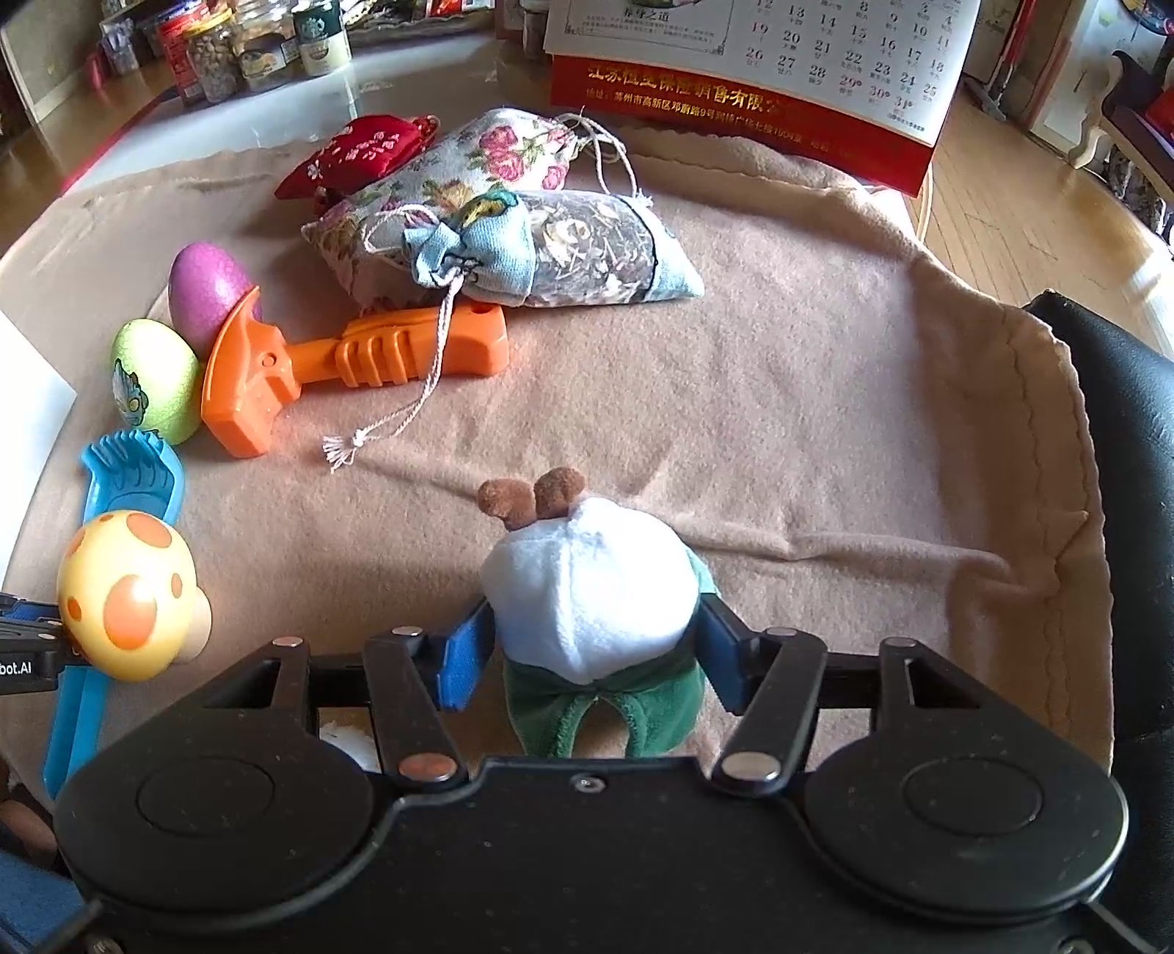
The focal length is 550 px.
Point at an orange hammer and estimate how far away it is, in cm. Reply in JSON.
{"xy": [254, 376], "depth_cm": 19.8}
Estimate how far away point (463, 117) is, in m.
0.356
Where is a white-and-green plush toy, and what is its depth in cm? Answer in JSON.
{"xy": [593, 588], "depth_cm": 11.5}
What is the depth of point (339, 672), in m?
0.085
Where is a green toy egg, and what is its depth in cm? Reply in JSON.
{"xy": [156, 372], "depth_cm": 18.0}
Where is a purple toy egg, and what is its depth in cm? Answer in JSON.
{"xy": [205, 286], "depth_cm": 19.9}
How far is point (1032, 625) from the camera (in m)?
0.171
